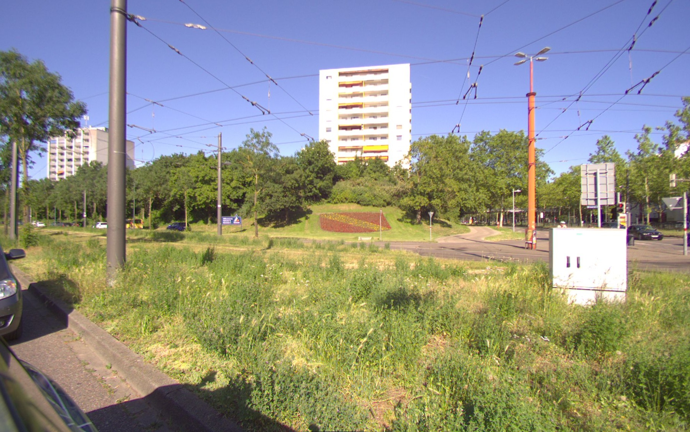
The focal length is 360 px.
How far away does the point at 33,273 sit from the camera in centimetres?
926

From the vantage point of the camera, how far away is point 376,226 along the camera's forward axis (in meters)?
45.5

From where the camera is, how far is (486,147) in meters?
74.8

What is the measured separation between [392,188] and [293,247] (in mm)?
38662

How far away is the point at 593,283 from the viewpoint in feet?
21.0

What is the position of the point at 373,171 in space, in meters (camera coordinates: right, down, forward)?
(5.86, -7.18, 62.08)

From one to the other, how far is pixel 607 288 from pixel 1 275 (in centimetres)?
913

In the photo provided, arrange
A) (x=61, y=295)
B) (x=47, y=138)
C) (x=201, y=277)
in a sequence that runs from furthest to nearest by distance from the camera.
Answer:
(x=47, y=138)
(x=201, y=277)
(x=61, y=295)

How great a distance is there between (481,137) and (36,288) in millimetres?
76563

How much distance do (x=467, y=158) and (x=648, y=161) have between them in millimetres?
36639

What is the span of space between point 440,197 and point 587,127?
31.5 m

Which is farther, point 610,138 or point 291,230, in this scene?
point 610,138

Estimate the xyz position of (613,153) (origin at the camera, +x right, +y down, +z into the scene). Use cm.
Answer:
(4049, -883, 5300)

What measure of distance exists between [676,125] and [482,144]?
122 ft

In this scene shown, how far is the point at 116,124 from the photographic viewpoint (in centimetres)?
704

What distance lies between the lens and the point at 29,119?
16877mm

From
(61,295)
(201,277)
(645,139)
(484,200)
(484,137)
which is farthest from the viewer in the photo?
(484,137)

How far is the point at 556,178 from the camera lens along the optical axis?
77503 mm

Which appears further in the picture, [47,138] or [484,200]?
[484,200]

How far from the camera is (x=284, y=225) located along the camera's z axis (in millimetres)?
47232

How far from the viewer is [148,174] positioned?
3703 centimetres

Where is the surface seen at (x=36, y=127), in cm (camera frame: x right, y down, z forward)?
(-1366, -383, 1617)
